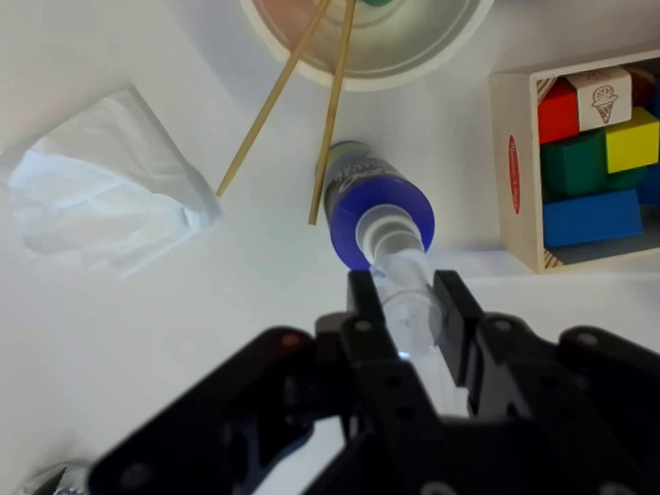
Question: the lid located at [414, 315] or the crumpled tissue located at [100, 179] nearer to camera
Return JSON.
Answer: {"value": "lid"}

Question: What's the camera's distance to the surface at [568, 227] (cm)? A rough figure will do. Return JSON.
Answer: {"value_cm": 35}

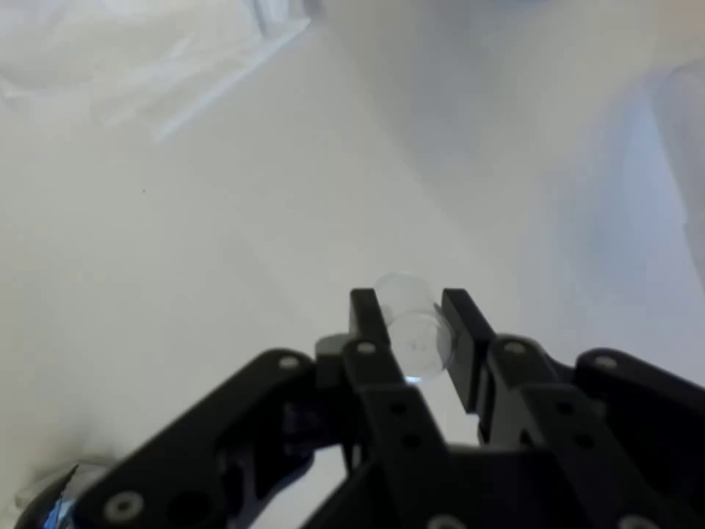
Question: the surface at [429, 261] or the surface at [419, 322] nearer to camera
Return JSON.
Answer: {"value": "surface at [419, 322]"}

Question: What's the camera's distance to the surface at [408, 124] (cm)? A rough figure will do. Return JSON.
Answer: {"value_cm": 25}

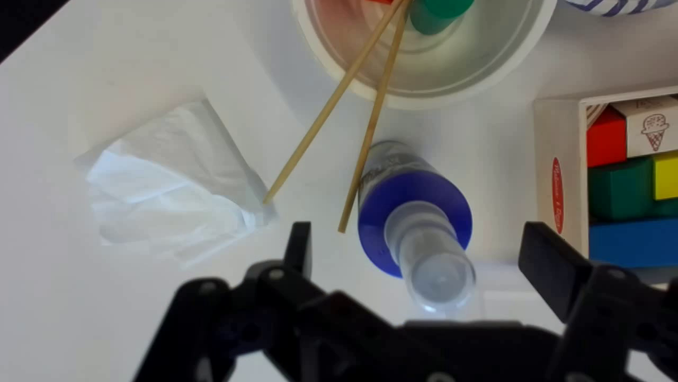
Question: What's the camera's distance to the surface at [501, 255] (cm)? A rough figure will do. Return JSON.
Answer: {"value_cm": 32}

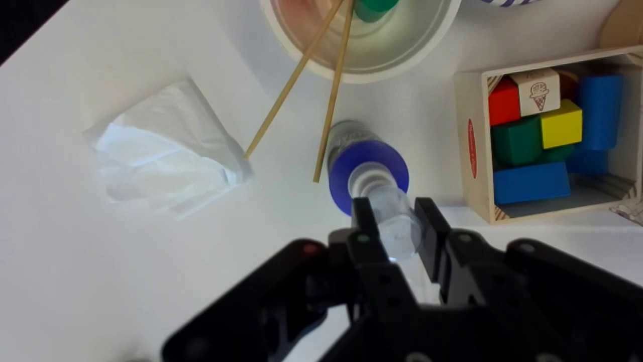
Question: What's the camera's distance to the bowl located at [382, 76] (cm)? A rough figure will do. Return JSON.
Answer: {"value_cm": 29}

